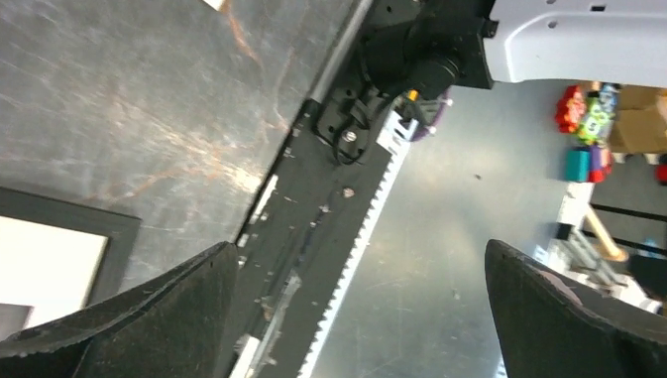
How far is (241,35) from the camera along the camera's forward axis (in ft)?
1.140

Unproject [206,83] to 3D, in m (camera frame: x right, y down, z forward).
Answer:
(-0.096, -0.080, 0.334)

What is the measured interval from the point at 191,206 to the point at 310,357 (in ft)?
0.612

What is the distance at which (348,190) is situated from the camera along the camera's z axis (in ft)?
1.364

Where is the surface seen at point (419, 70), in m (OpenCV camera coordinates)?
(0.069, -0.094, 0.339)

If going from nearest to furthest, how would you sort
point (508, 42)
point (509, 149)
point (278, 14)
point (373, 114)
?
1. point (508, 42)
2. point (278, 14)
3. point (373, 114)
4. point (509, 149)

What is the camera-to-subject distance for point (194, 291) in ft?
0.371

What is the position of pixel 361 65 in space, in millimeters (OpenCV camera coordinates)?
(27, -115, 402)

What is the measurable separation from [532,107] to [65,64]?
22.61 inches

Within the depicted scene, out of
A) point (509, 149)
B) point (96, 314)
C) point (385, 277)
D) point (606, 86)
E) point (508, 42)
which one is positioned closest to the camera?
point (96, 314)

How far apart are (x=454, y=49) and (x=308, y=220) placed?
194 mm

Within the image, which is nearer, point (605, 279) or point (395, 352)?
point (395, 352)

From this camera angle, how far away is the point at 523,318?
0.351ft

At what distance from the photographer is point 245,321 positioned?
36.9cm

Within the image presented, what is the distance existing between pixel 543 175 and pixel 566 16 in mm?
438

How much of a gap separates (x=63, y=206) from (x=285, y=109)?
0.180m

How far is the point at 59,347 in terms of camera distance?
66 millimetres

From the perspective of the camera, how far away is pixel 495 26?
28.6 cm

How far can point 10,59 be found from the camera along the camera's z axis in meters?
0.265

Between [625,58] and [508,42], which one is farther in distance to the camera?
[508,42]

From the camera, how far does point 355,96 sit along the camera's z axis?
1.342 ft

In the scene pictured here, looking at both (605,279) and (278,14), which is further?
(605,279)

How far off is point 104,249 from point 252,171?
12.2 cm
